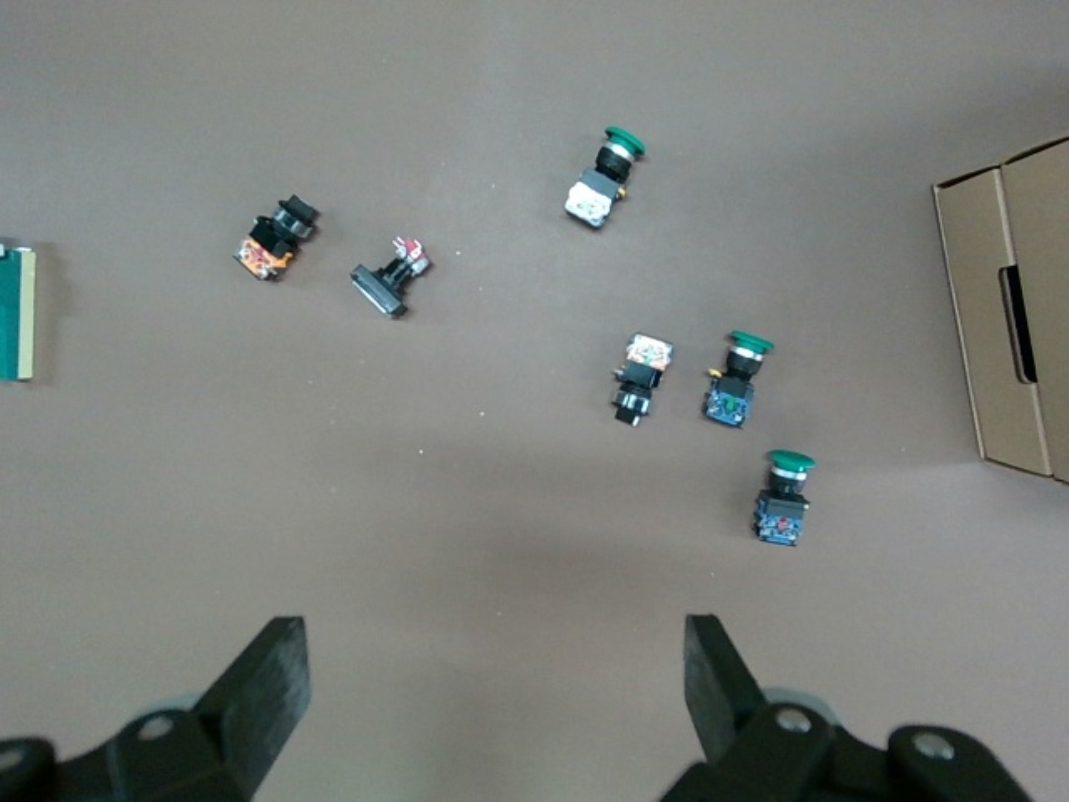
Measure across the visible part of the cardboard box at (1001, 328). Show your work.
Actual size: about 23.7 cm
Edge pixels: (1001, 164), (1001, 461)
Size in the image = 461 - 164 = 297 px
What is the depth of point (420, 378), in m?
0.59
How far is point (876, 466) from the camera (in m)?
0.57
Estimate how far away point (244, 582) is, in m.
0.63
